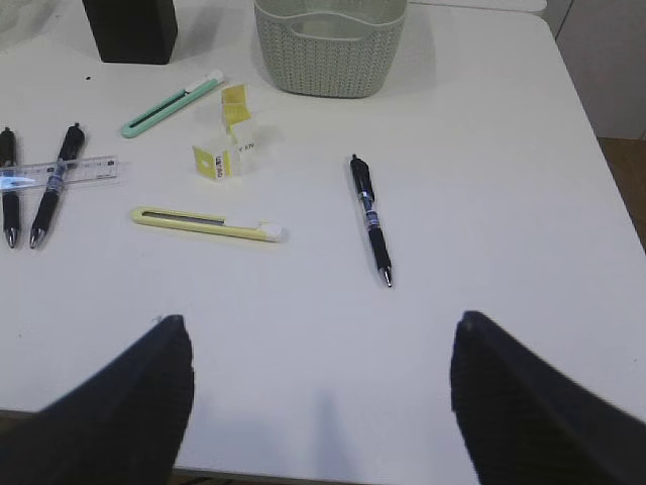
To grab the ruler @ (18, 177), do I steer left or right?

Left.

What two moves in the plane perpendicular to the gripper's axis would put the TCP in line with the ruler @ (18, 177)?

Left: 25.2 centimetres, down: 6.7 centimetres.

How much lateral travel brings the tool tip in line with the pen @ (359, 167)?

Right: 4.3 centimetres.

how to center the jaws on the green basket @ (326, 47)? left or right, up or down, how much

Right: 1.4 centimetres, up: 3.0 centimetres.

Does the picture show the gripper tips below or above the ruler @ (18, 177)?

Below.

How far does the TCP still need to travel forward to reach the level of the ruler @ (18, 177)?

31.3 centimetres.

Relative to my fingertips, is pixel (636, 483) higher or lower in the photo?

Lower.

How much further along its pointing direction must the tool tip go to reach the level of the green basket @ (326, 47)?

40.3 centimetres.

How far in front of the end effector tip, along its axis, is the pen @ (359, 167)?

33.9 centimetres.

